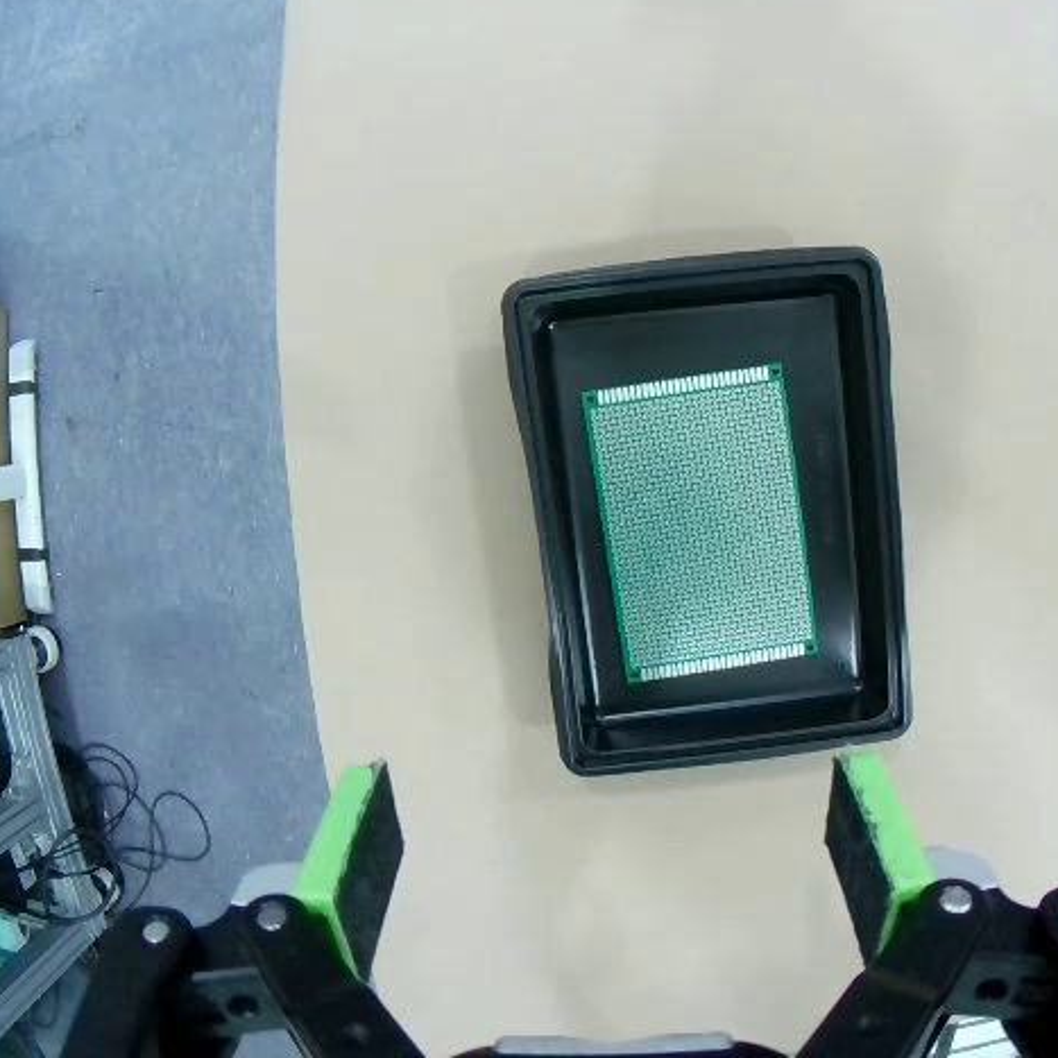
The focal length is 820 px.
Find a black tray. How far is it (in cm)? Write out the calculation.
Position in the image: (800, 311)
Edge pixels: (688, 260), (743, 757)
Span in the image = √((743 − 688)² + (757 − 260)²) = 500 px
Physical span ≈ 19.1 cm
Depth = focal length × physical span / span in the image = 820 × 19.1 / 500 = 31.3 cm
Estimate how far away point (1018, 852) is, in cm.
34.5
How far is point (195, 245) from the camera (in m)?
1.141
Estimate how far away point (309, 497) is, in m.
0.327
